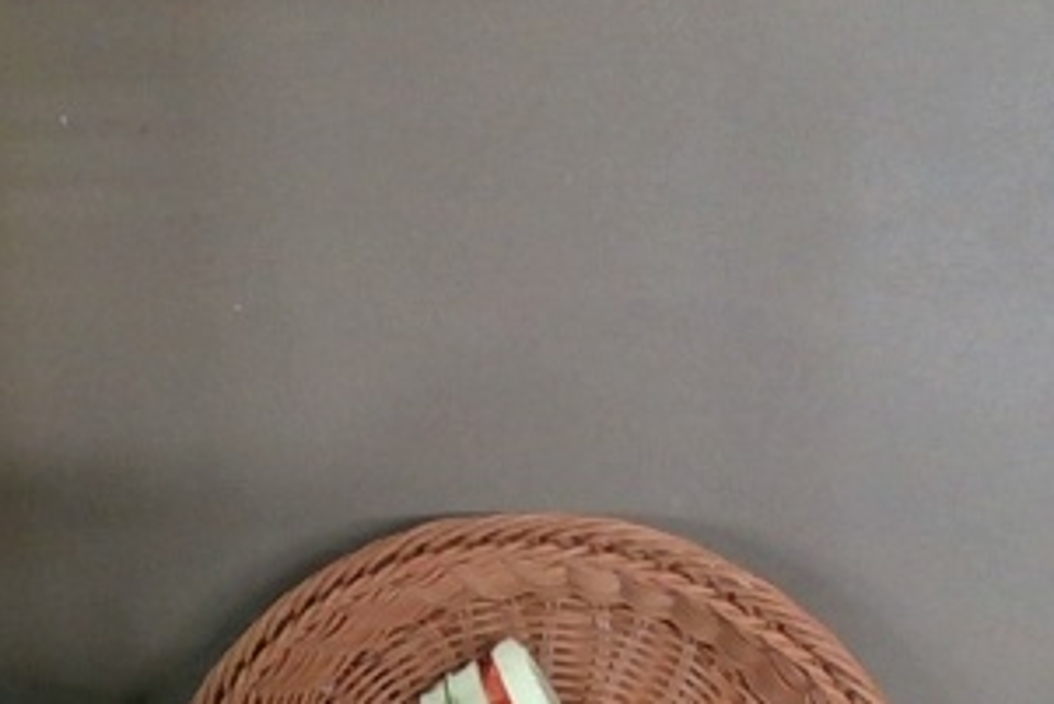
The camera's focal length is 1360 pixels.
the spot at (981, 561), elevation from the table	0.0 centimetres
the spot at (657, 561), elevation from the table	5.6 centimetres
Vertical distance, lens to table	51.7 centimetres
